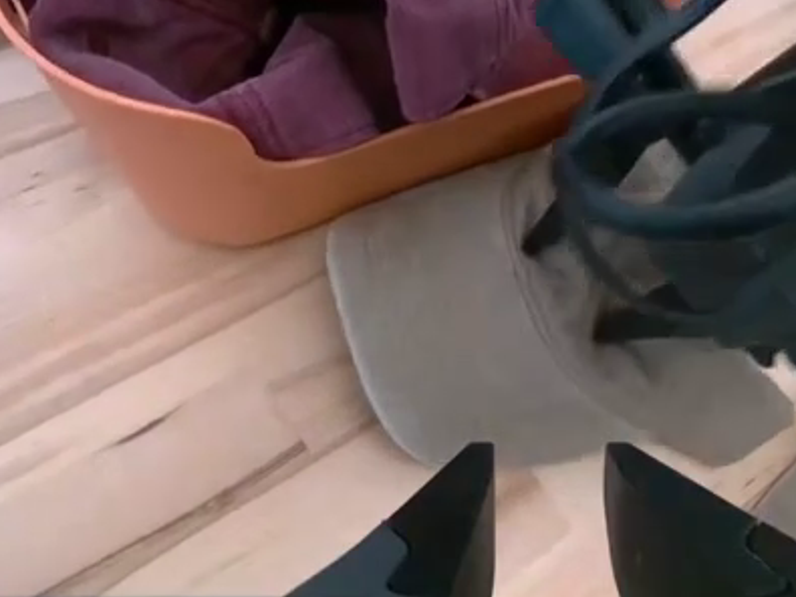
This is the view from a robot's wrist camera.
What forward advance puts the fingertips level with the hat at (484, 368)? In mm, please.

About 148 millimetres along the axis.

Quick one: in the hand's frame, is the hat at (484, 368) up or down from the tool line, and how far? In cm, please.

Move 3.5 centimetres down.

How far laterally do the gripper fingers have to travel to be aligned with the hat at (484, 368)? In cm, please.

1.4 centimetres left or so.

